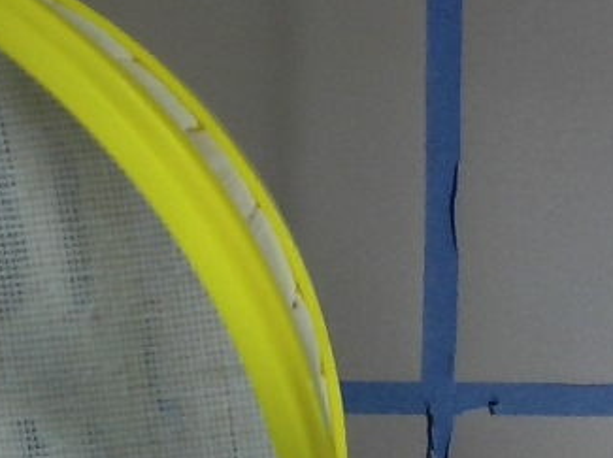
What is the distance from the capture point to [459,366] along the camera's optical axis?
0.255 metres

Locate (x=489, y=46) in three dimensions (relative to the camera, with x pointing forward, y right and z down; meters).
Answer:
(0.242, 0.050, -0.050)

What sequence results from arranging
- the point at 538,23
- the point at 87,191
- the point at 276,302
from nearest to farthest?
the point at 276,302
the point at 87,191
the point at 538,23

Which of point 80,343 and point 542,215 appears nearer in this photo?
point 80,343

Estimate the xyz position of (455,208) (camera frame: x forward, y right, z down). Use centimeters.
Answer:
(24.8, 4.2, -0.6)

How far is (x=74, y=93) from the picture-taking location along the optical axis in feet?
0.367

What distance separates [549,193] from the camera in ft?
0.818

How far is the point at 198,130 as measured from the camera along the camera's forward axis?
0.413ft

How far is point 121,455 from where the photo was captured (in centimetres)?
18.6

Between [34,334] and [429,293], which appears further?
[429,293]

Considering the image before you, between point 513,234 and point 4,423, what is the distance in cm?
14.5

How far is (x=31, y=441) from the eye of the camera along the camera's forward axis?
0.186 m

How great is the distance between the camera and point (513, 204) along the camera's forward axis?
9.80 inches

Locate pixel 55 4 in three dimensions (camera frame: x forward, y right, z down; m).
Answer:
(0.117, -0.034, -0.031)

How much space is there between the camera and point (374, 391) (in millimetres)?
254

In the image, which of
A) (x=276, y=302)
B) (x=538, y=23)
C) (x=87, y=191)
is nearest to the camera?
(x=276, y=302)

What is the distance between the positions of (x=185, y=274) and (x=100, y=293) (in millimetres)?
19

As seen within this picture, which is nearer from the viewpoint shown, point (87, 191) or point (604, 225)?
point (87, 191)

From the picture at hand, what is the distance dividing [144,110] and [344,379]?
0.154 meters

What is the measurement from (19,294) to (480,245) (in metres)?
0.130

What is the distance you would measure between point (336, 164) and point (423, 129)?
0.026 meters

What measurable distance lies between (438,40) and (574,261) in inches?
2.91

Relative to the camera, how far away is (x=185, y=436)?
0.183 meters
